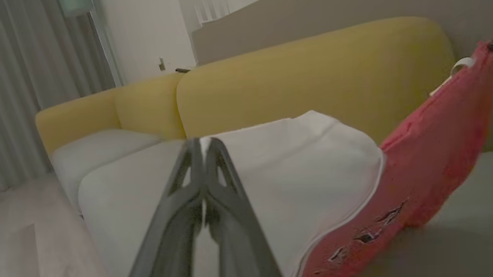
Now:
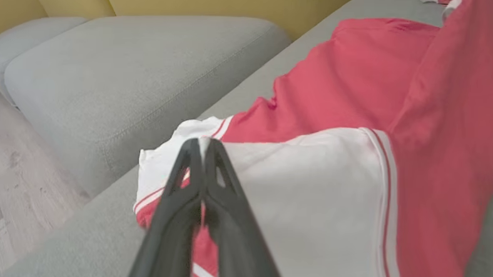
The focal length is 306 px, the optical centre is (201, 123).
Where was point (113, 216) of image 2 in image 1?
out of view
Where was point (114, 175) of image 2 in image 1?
out of view
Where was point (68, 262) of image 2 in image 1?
out of view
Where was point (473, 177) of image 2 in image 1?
out of view
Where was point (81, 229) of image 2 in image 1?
out of view
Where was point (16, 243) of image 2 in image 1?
out of view
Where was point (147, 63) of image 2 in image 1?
hidden
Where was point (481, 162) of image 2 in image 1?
out of view
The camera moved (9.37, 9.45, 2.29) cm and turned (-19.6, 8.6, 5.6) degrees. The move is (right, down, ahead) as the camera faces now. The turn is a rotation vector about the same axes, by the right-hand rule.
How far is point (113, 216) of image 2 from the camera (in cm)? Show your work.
Match in image 1: out of view, so can't triangulate
Depth ≈ 31.4 cm
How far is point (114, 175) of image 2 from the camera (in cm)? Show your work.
Match in image 1: out of view, so can't triangulate
Depth ≈ 54.0 cm
